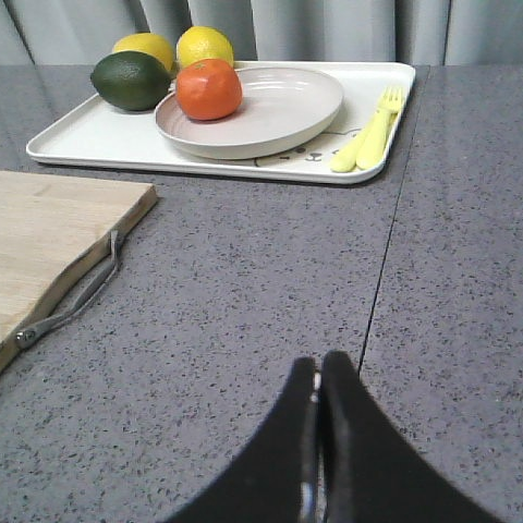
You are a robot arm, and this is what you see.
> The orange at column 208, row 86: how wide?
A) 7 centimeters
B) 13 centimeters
A) 7 centimeters
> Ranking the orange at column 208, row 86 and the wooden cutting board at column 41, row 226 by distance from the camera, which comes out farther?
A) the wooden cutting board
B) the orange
B) the orange
